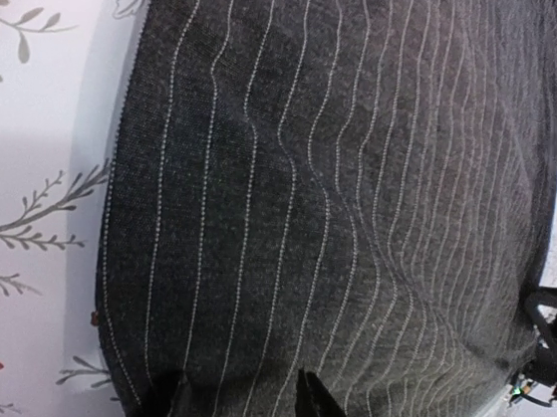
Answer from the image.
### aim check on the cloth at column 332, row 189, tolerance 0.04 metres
no

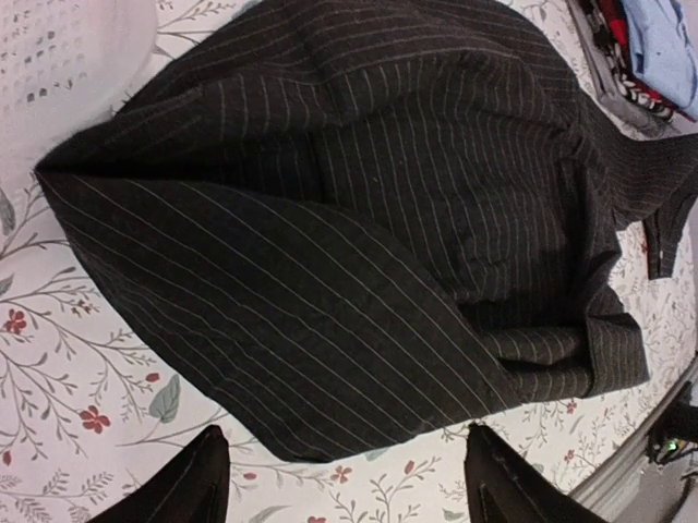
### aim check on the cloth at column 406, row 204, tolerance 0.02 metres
no

